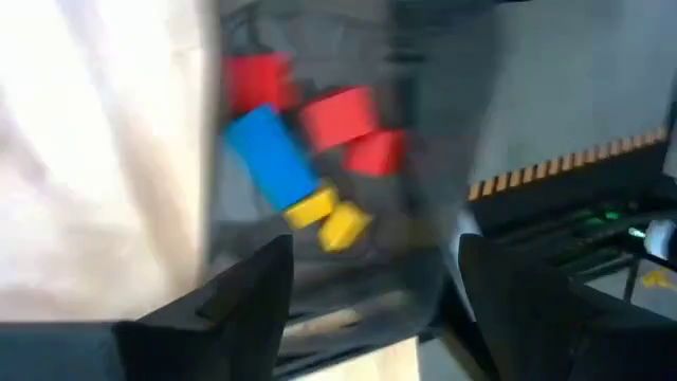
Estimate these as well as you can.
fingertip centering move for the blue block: Left 6.3 centimetres, then up 1.6 centimetres
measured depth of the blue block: 21.5 centimetres
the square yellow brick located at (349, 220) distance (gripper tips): 14.3 centimetres
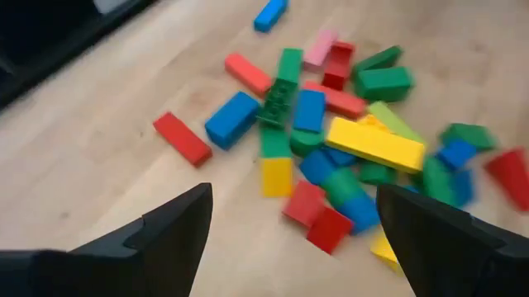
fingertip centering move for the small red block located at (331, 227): Right 4.8 centimetres, then down 9.2 centimetres
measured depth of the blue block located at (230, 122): 28.5 centimetres
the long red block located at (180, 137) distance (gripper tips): 21.5 centimetres
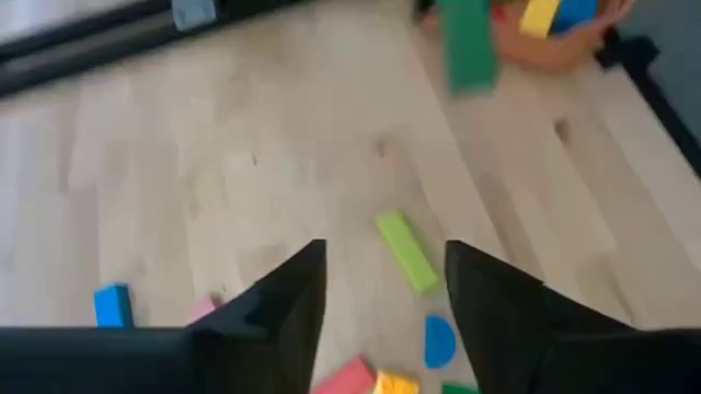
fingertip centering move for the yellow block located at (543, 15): Right 18.7 centimetres, then up 11.1 centimetres
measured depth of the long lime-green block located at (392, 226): 31.8 centimetres
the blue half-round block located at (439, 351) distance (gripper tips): 21.9 centimetres
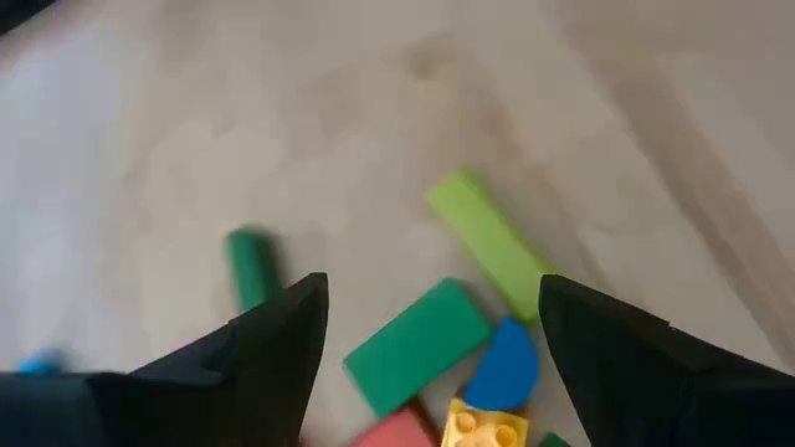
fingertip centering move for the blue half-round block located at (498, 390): Right 2.9 centimetres, then down 6.1 centimetres
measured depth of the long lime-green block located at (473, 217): 18.4 centimetres
